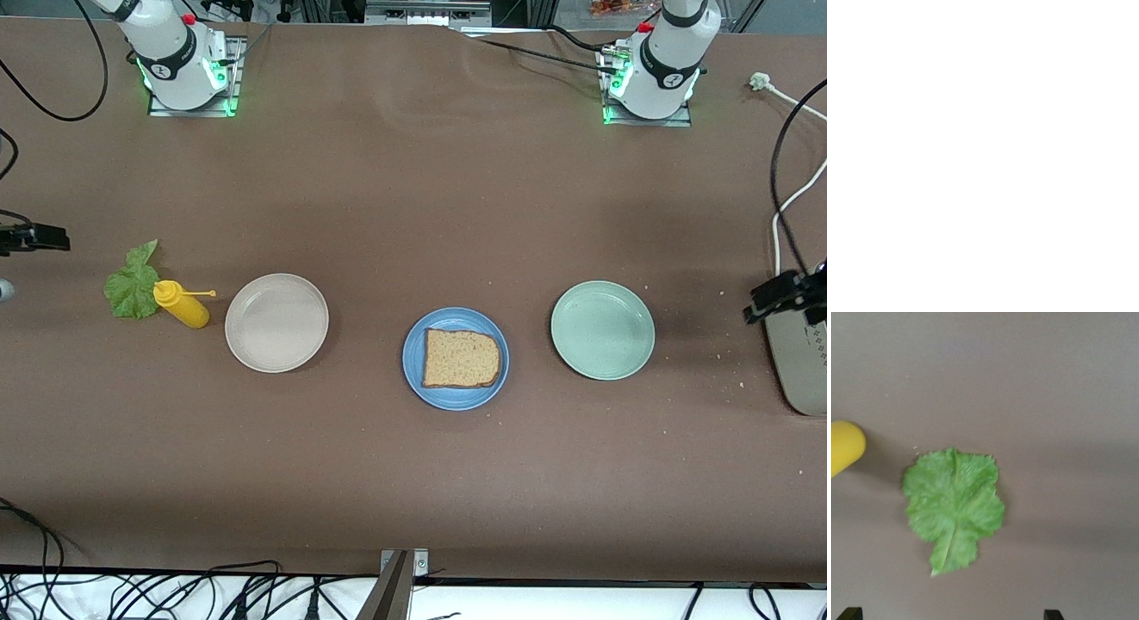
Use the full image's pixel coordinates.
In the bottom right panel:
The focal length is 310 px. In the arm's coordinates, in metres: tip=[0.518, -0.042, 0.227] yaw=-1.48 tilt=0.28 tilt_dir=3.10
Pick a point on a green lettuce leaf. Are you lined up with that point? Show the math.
Green lettuce leaf: pixel (953, 505)
Where the gripper would land: (970, 490)
Error right in the picture ≈ -0.021 m
Error up in the picture ≈ -0.017 m
Picture right, in the arm's axes = (cos(yaw), sin(yaw)) = (cos(-1.48), sin(-1.48)) = (0.091, -0.996)
Picture up, in the arm's axes = (-sin(yaw), cos(yaw)) = (0.996, 0.091)
Move = error right * picture right + error up * picture up = -0.021 * (0.091, -0.996) + (-0.017) * (0.996, 0.091) = (-0.019, 0.019) m
Target = tip + move = (0.518, -0.042) + (-0.019, 0.019) = (0.499, -0.023) m
Distance to move = sqrt((-0.019)^2 + 0.019^2) = 0.027 m
Lined up (within 0.02 m)? 0.027 >= 0.02, so no
